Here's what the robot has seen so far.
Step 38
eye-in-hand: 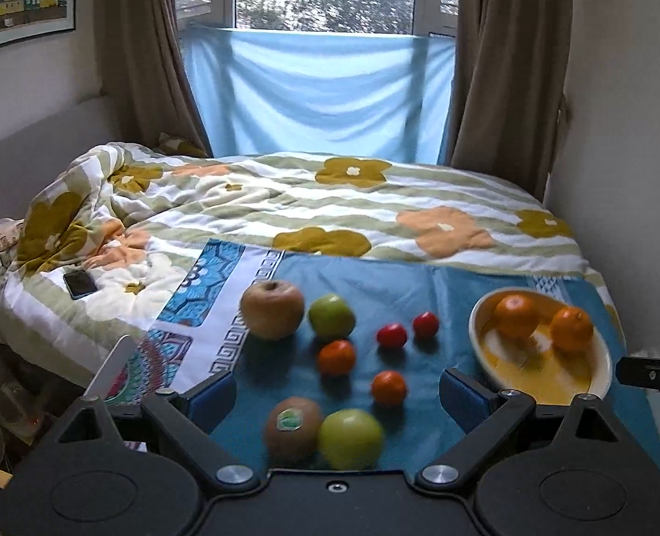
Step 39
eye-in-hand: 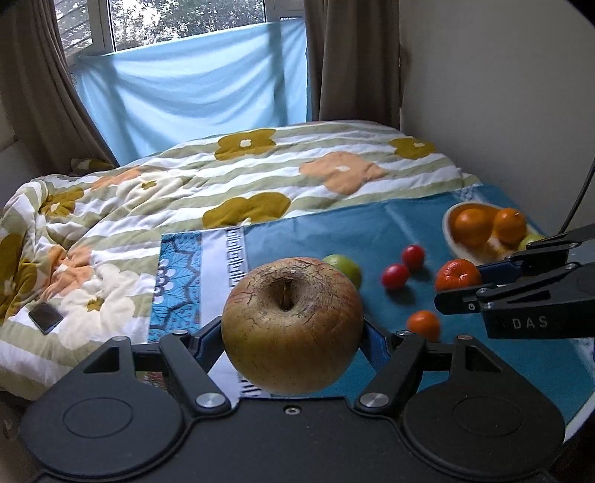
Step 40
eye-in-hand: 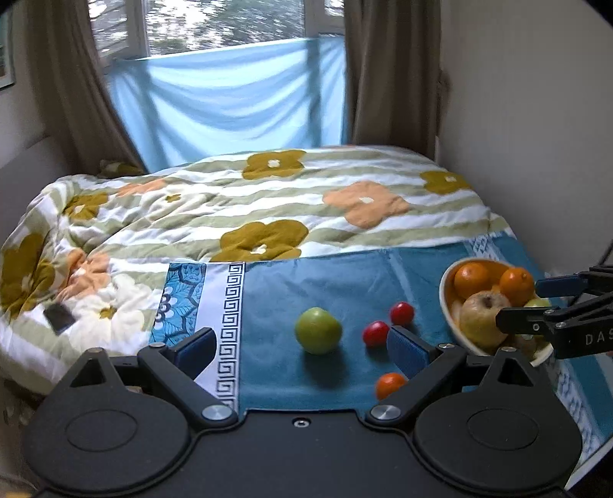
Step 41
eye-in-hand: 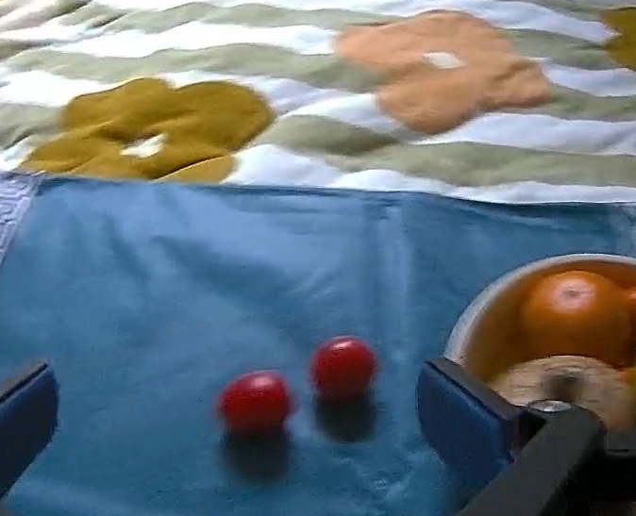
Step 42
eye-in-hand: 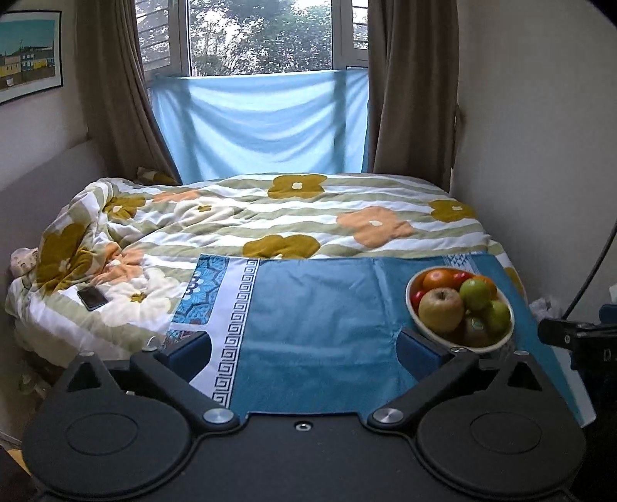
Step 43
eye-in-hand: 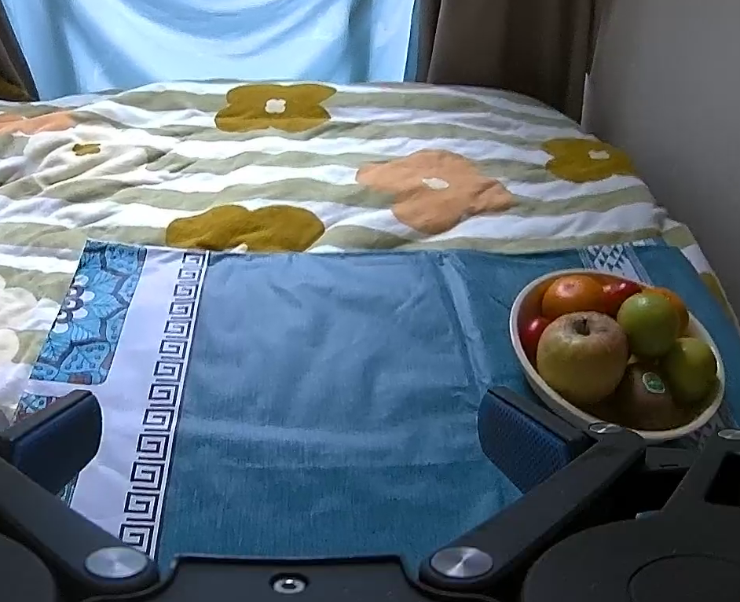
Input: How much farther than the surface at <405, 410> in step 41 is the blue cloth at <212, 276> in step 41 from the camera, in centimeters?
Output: My estimate is 5.6 centimetres.
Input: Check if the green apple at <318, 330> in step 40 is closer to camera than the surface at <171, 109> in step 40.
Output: yes
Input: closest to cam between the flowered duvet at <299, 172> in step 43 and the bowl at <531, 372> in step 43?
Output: The bowl is closest.
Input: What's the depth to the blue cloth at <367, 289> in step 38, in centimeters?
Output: 47.7 centimetres or so.
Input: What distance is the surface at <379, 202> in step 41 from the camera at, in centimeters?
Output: It's about 45.2 centimetres away.
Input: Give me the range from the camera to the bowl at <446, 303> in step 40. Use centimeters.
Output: Maybe 35.1 centimetres.
